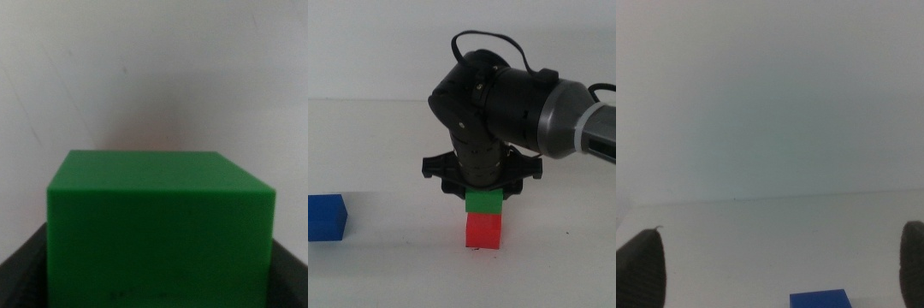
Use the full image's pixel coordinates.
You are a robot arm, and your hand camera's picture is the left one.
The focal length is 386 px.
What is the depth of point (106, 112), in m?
0.20
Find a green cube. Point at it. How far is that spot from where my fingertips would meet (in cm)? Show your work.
Where the fingertips would meet: at (146, 256), depth ~ 11.9 cm
Green cube: at (160, 227), depth ~ 9.4 cm
Ahead = object depth - fingertip depth = 9.4 - 11.9 = -2.5 cm
Right of the fingertips ~ 0.2 cm
Down from the fingertips ~ -1.4 cm
Straight-line distance = sqrt(ahead**2 + right**2 + down**2) = sqrt((-2.5)**2 + 0.2**2 + (-1.4)**2) = 2.9 cm
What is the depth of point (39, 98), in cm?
19.9
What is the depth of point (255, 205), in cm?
9.6
